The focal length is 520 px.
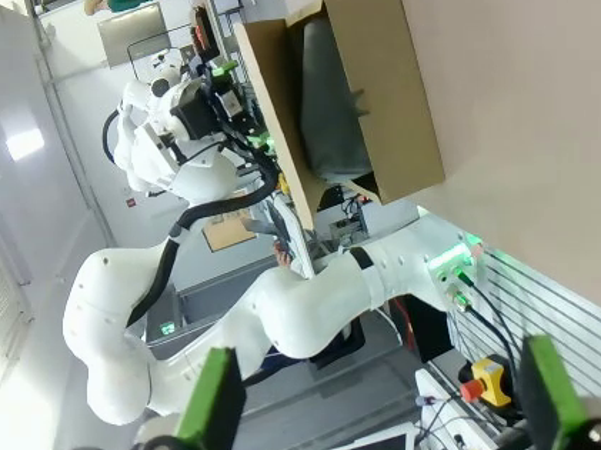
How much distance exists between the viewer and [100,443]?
10.985 ft

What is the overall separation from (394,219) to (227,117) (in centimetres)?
204.5

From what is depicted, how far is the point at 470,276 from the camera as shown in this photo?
86.8cm

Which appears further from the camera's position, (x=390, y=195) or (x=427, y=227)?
(x=427, y=227)

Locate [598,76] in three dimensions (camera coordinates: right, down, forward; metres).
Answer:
(0.198, -0.100, 0.294)

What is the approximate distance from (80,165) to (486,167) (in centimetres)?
573.8

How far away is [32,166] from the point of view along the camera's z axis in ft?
13.376

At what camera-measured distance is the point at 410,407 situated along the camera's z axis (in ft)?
12.859

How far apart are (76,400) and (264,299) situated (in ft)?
10.158

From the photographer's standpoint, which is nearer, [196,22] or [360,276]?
[360,276]

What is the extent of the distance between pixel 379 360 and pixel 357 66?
4217 millimetres

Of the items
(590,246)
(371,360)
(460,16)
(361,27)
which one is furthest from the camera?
(371,360)

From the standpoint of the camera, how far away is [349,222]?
2.675m

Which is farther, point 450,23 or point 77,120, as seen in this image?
point 77,120

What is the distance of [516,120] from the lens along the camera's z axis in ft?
1.338

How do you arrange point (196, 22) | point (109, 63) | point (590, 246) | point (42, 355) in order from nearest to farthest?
point (590, 246) < point (196, 22) < point (42, 355) < point (109, 63)

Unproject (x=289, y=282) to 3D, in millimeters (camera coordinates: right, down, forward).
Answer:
(-19, 94, 842)

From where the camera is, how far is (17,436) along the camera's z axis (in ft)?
7.654

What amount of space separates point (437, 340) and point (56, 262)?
123.53 inches

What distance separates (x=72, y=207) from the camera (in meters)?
4.888

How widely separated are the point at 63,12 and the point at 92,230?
2.474 metres

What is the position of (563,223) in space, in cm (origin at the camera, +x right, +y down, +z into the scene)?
(22.1, -0.1, 39.5)

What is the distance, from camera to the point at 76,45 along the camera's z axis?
17.028ft
